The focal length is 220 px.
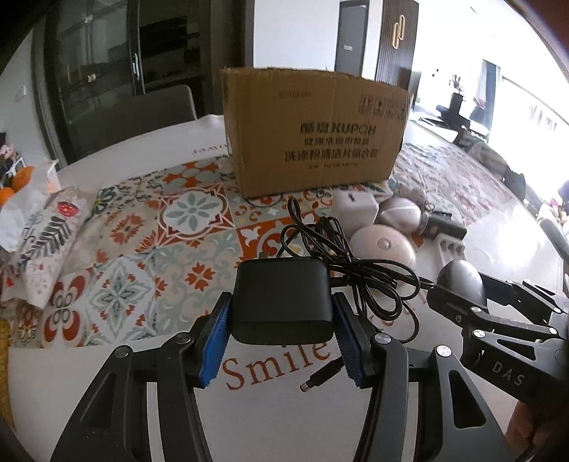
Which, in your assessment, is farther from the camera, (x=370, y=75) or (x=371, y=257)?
(x=370, y=75)

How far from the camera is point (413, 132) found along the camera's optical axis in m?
0.578

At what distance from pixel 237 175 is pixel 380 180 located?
0.711 feet

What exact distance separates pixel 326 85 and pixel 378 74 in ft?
9.505

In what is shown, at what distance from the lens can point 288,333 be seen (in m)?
0.101

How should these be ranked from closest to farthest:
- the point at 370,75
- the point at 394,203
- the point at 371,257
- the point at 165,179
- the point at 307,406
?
the point at 307,406
the point at 371,257
the point at 394,203
the point at 165,179
the point at 370,75

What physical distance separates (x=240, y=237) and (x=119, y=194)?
246 millimetres

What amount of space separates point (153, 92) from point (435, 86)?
152.81 inches

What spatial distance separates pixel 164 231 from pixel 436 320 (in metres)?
0.308

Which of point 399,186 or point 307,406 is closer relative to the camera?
point 307,406

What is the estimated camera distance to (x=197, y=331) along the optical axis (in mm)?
82

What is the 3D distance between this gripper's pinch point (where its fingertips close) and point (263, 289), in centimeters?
2.6

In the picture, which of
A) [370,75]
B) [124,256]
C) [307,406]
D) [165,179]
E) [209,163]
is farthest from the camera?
[370,75]

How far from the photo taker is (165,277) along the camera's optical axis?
18.9 centimetres

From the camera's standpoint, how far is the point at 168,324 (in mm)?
158

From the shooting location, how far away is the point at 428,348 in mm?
146

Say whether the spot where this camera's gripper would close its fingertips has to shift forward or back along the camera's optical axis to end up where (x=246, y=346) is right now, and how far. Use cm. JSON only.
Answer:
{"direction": "forward", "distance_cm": 2.2}

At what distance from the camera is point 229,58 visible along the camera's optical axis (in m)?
1.105

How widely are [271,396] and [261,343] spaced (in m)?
0.059

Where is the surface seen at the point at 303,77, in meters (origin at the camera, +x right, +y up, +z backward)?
(0.021, 0.159, -0.167)

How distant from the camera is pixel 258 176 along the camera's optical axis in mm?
243

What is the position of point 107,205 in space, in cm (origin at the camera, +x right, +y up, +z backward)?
(-27.8, 5.8, -26.5)

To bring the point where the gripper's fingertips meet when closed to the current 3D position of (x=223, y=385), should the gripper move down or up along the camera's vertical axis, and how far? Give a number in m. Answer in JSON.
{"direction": "down", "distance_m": 0.070}

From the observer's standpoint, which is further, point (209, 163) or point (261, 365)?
point (209, 163)

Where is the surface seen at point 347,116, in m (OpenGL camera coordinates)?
(0.075, 0.143, -0.212)

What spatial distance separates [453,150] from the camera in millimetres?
537

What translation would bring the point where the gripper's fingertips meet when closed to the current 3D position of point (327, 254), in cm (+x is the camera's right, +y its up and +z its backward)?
(2.9, 2.7, -0.6)
